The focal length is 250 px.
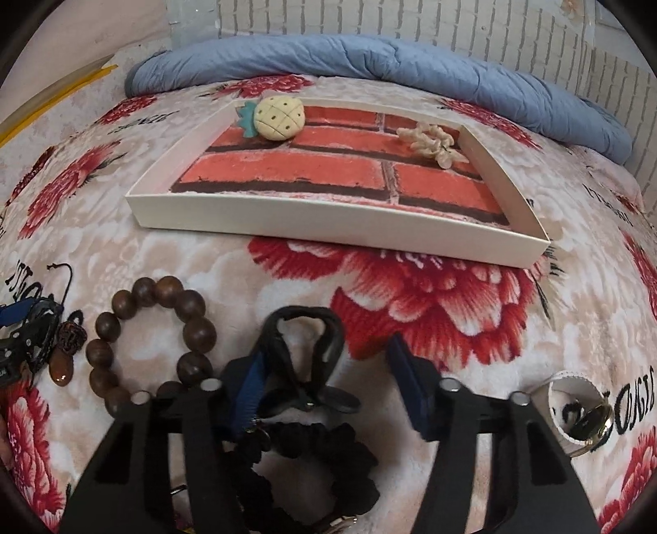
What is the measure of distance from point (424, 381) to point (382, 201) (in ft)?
0.499

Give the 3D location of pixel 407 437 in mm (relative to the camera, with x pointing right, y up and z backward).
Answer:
(37, -81, -98)

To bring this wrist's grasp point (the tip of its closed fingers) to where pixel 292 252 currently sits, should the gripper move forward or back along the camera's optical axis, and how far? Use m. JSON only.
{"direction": "forward", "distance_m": 0.036}

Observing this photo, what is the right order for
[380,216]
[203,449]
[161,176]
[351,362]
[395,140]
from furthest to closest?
[395,140] → [161,176] → [380,216] → [351,362] → [203,449]

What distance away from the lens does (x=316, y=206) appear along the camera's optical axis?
14.1 centimetres

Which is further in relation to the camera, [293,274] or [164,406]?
[293,274]

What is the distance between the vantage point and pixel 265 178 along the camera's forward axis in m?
0.208

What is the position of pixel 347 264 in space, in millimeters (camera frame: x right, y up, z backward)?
(12, 3, -161)

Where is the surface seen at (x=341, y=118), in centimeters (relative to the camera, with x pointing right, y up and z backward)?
(1.7, 20.7, -30.2)

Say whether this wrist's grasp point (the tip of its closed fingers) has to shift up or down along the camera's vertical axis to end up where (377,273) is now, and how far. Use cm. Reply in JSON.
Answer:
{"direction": "up", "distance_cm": 3.4}

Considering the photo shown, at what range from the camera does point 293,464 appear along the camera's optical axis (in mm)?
89

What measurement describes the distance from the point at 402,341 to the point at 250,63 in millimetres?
815

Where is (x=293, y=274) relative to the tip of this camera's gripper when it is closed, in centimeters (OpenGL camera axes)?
(-2.3, 3.3, -2.5)

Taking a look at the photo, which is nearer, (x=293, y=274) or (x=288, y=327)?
(x=288, y=327)

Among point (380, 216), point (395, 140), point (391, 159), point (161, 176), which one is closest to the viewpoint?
point (380, 216)

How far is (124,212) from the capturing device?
0.603 ft

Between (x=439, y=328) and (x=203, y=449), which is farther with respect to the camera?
(x=439, y=328)

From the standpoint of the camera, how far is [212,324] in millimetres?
120

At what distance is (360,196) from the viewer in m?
0.198

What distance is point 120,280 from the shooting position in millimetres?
142

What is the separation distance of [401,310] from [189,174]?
22.9cm

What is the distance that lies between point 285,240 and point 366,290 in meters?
0.065

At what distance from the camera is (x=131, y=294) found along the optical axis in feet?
0.409

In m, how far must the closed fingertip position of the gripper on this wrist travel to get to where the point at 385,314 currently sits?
0.034

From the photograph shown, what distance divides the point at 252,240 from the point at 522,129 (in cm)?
79.0

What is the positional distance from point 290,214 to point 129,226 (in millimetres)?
158

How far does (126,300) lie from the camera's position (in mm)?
119
